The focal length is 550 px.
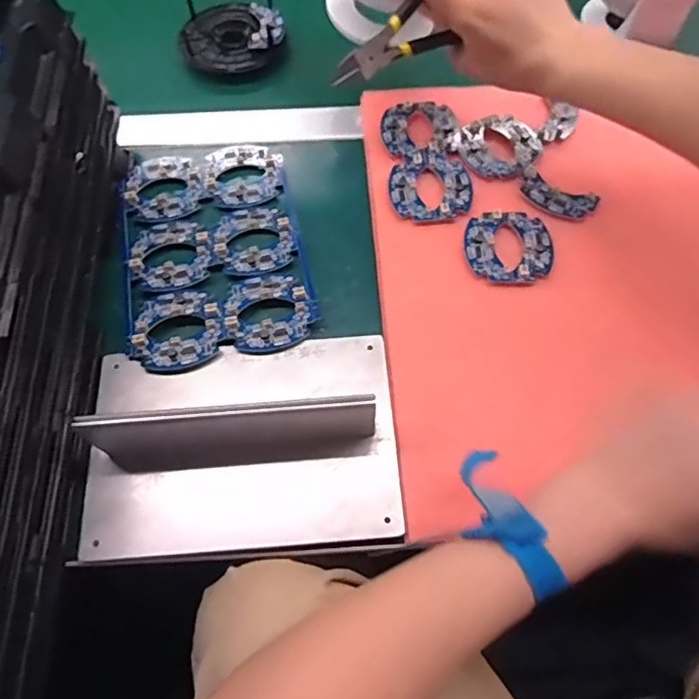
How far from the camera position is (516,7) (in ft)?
1.213

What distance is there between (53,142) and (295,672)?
1.167 ft

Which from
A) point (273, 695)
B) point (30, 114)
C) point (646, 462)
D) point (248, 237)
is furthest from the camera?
point (248, 237)

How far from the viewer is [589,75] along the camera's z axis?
0.364 meters

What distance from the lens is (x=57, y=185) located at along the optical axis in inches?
14.43

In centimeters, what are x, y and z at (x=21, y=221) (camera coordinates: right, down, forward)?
(-18.9, -7.4, 32.3)

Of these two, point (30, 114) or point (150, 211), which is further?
point (150, 211)

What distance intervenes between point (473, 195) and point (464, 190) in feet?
0.047

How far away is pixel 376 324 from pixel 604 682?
0.628m

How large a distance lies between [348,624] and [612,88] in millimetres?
367

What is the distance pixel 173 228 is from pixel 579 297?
1.037ft

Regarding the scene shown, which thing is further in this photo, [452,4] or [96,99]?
[96,99]

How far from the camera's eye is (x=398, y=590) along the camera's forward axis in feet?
1.032

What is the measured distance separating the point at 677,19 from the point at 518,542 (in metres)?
0.504

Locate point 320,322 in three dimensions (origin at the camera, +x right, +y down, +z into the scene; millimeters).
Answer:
(-21, -20, 409)

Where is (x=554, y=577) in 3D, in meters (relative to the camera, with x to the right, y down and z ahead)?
(0.104, 0.116, 0.277)

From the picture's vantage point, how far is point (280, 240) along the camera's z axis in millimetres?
438

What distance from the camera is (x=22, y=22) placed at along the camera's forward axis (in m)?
0.362

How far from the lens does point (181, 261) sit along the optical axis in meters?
0.428

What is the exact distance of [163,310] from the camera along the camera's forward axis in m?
0.406

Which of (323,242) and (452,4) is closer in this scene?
(452,4)

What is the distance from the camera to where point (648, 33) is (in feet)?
1.728

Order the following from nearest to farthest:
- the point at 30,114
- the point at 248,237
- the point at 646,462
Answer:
the point at 646,462 → the point at 30,114 → the point at 248,237
